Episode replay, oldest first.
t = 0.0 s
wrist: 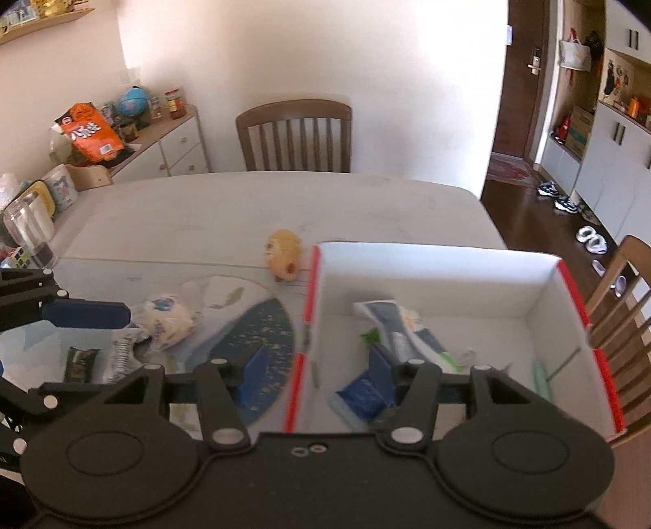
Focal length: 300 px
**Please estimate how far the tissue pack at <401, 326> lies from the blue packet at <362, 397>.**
7.9 centimeters

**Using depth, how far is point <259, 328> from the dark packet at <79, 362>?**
25.3 centimeters

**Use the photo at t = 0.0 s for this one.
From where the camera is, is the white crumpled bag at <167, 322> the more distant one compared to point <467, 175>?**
No

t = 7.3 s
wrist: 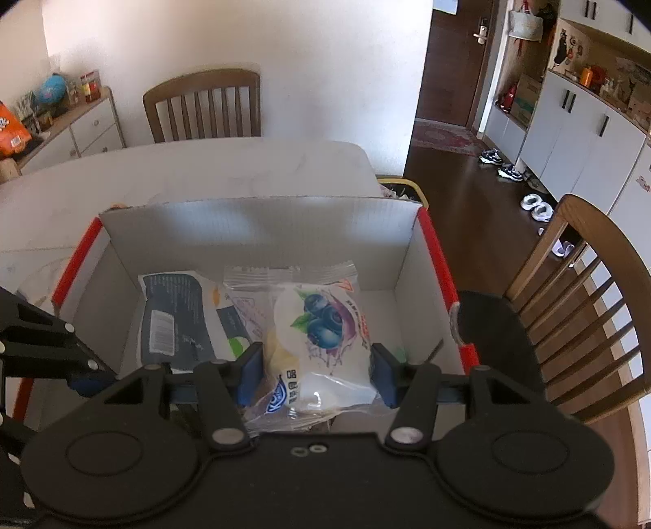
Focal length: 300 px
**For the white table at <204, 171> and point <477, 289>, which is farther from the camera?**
Point <477, 289>

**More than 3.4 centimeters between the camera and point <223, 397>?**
Yes

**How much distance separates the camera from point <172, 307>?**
22.0 centimeters

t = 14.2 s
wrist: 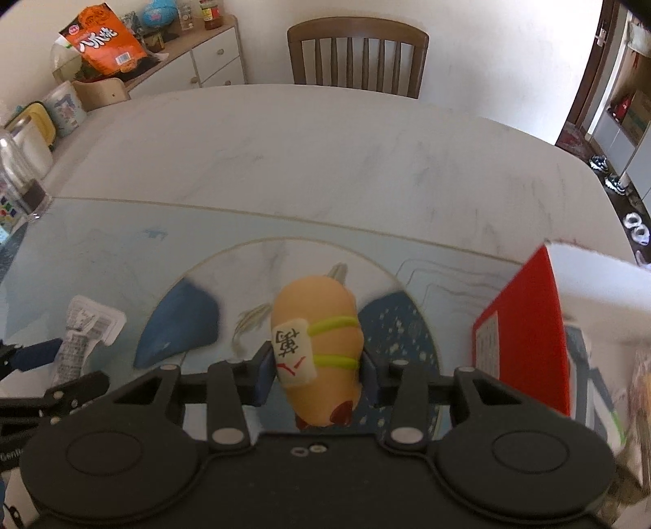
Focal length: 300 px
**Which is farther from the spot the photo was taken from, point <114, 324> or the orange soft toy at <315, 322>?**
Point <114, 324>

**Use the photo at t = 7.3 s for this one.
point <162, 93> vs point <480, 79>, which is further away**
Point <480, 79>

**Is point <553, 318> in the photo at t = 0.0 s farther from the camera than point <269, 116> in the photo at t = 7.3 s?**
No

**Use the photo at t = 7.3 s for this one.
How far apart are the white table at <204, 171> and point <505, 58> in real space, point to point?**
279.1 centimeters

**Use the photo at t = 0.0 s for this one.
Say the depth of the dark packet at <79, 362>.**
29.1 centimeters

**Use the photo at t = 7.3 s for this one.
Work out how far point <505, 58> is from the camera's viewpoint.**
171.2 centimeters

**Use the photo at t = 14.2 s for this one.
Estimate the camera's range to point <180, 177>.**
33.4 centimeters

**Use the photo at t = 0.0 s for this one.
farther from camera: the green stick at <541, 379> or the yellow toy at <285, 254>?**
The yellow toy

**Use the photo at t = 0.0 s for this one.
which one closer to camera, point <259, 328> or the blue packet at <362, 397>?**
The blue packet at <362, 397>

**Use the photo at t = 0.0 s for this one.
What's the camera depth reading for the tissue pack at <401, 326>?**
27.9 centimeters

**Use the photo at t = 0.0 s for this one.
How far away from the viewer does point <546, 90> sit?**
175.5 centimeters

